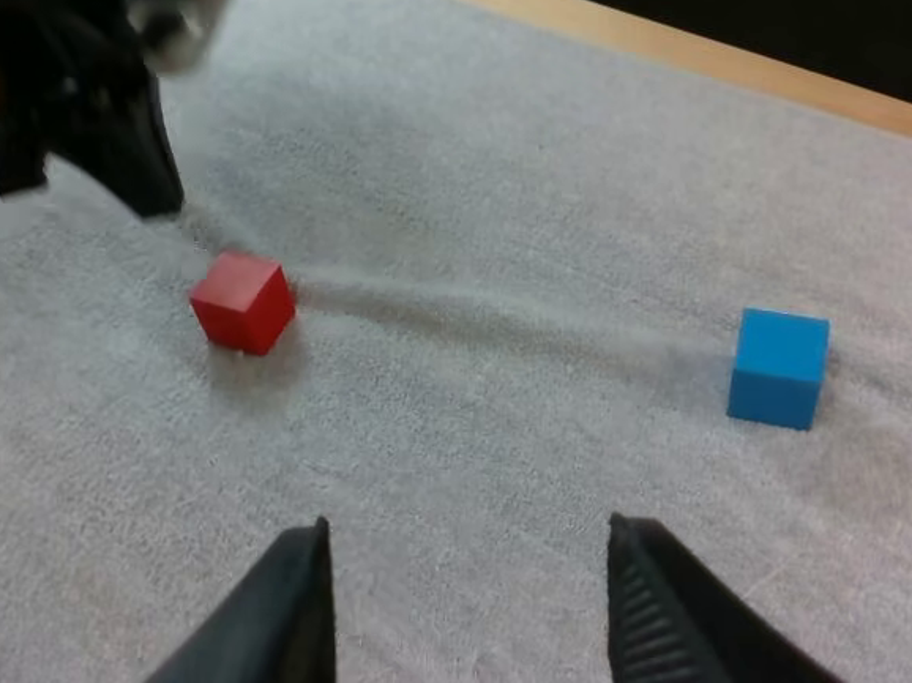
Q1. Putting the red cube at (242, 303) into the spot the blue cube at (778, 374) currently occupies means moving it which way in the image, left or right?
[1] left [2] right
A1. [2]

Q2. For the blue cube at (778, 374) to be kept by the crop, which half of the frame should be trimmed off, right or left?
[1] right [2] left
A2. [2]

